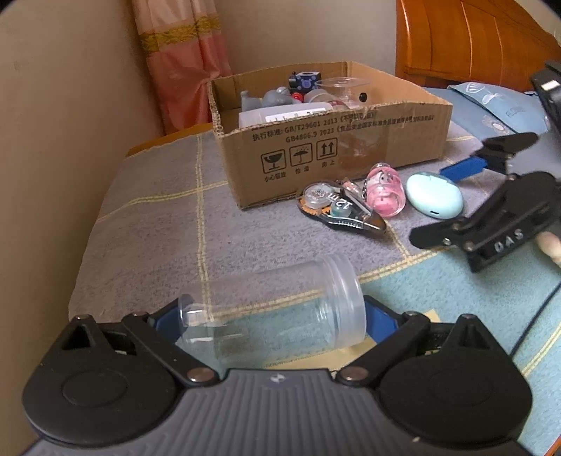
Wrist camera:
In this image, the depth of the spot at 416,188 is roughly 20.3 cm.
Looking through the camera, the spot at 335,232 is about 20.2 cm away.
Relative to the camera, the spot at 273,281 sits at a depth of 12.7 cm.
Along the optical axis, the spot at 143,252 lies beyond the spot at 442,338 by 12.8 cm.
Between the spot at 312,105 and the spot at 436,336, the one closer to the camera is the spot at 436,336.
